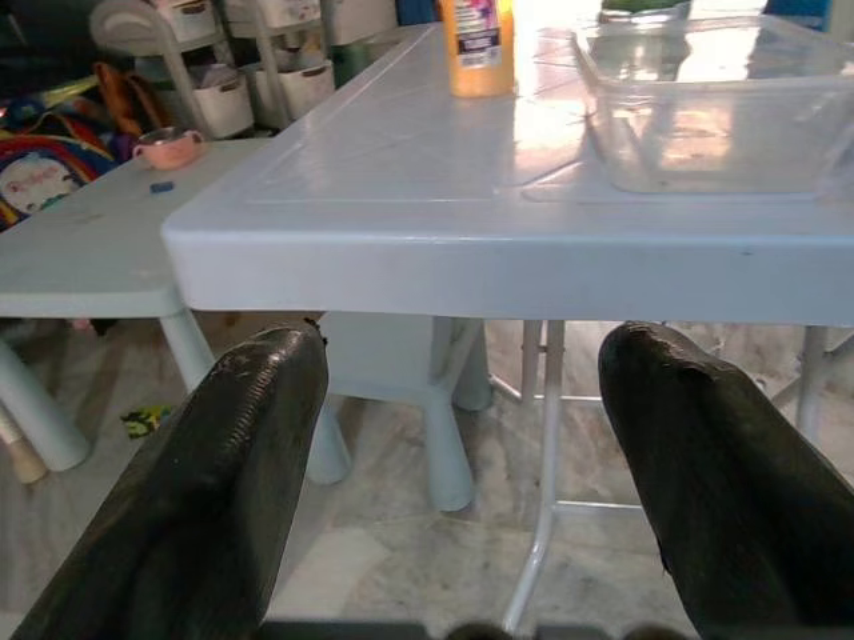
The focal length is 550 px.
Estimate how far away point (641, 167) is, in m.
0.260
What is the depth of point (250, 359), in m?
0.079
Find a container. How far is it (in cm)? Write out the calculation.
Location: (478, 26)
Endpoints: (446, 48), (513, 48)
Size in pixels = 513 - 446 = 67 px
True size ≈ 5.1 cm
Distance from the camera = focal length × true size / size in pixels = 550 × 5.1 / 67 = 41.9 cm
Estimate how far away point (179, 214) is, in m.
0.281
